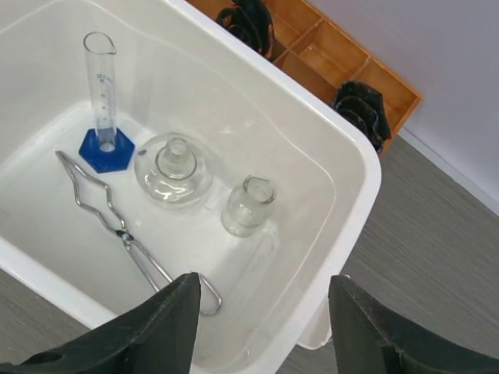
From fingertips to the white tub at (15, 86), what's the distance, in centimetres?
34.8
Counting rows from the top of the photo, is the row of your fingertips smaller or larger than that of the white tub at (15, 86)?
larger
